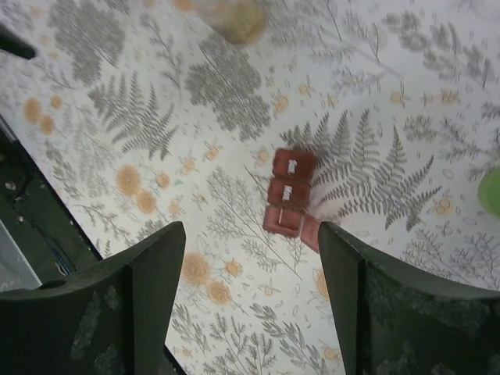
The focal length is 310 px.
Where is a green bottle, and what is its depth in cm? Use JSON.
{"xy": [488, 193], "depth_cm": 25.6}
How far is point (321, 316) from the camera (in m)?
0.32
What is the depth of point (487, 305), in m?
0.04
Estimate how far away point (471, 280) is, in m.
0.27
